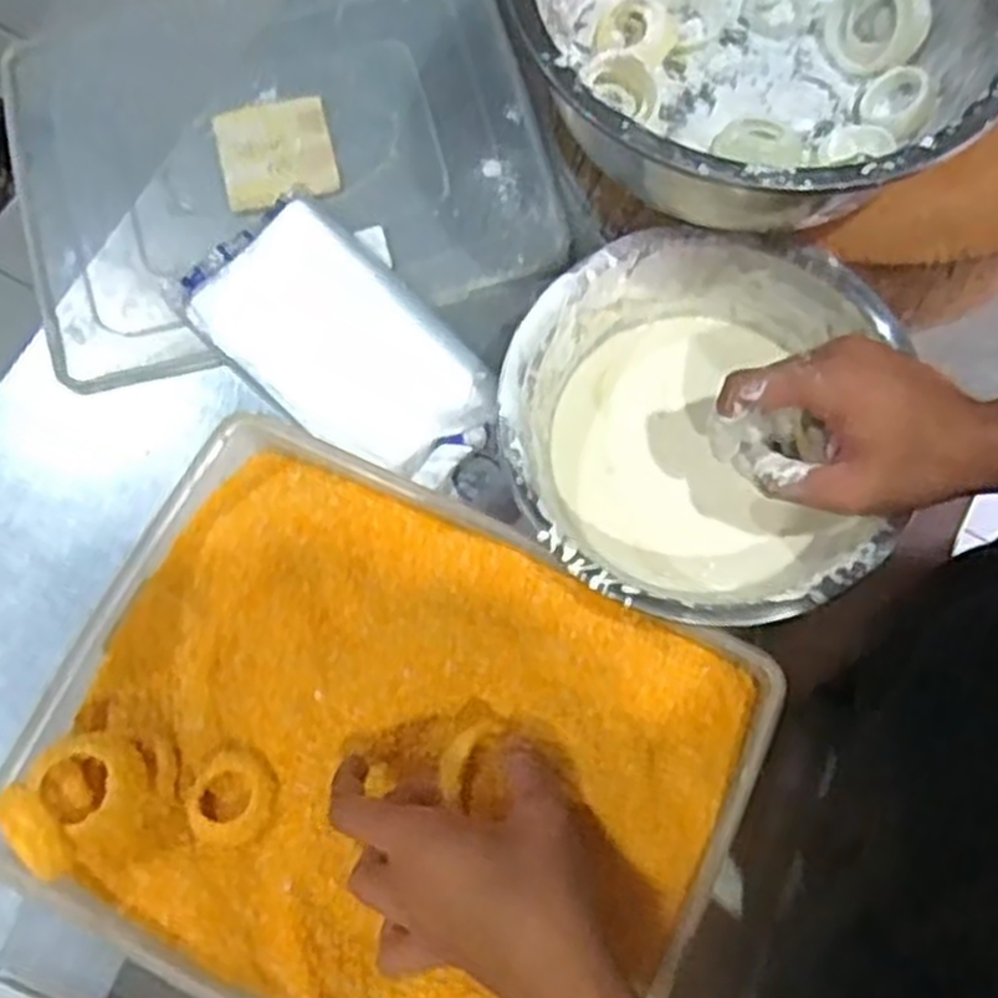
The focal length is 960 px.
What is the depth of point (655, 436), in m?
0.538
